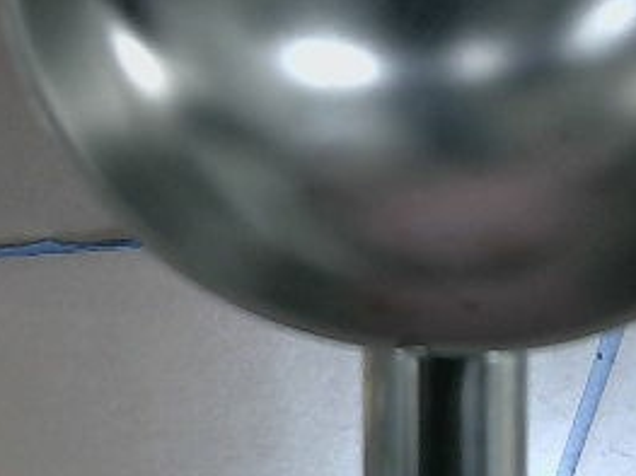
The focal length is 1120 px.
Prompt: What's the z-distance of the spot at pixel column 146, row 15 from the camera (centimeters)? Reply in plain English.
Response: The distance between the lens and the spot at pixel column 146, row 15 is 13.2 cm.

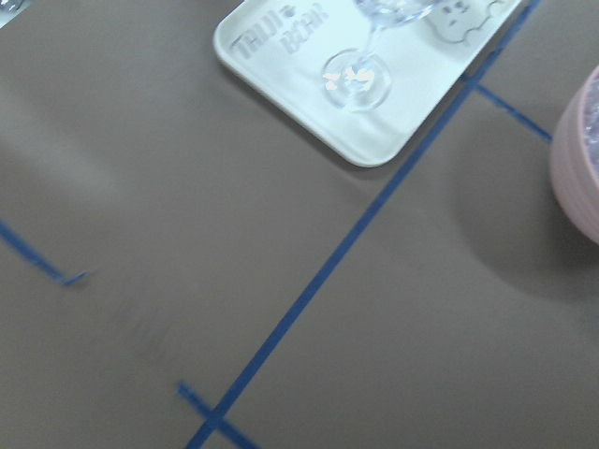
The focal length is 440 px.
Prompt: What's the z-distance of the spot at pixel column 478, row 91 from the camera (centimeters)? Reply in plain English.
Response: The distance between the lens and the spot at pixel column 478, row 91 is 46.1 cm.

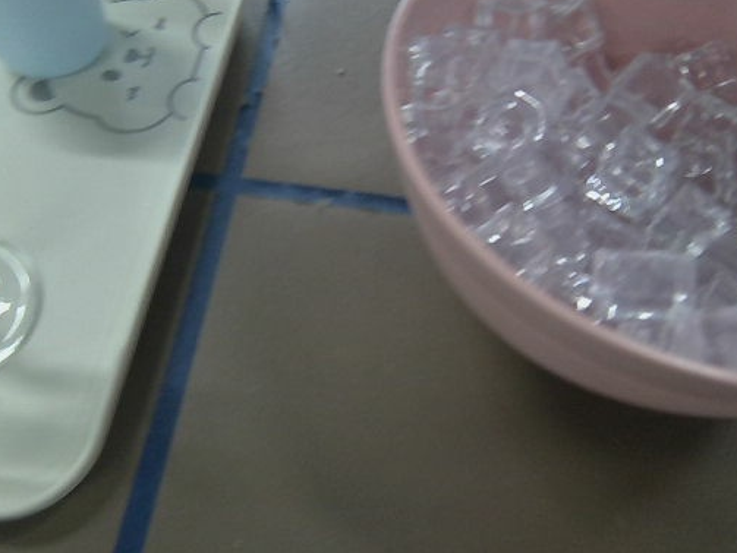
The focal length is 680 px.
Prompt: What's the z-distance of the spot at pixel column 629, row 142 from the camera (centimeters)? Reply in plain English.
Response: The distance between the lens and the spot at pixel column 629, row 142 is 24.7 cm.

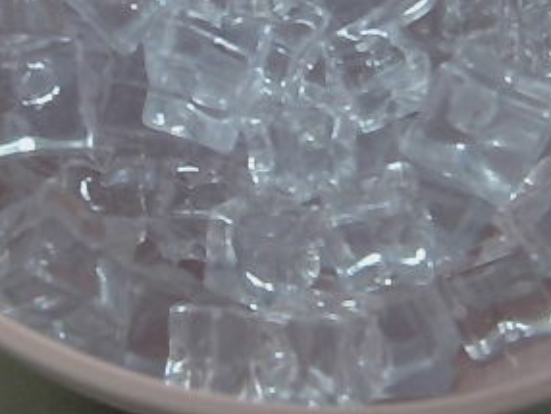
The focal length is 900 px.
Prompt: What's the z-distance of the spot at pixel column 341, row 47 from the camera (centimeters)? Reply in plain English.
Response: The distance between the lens and the spot at pixel column 341, row 47 is 20.2 cm.

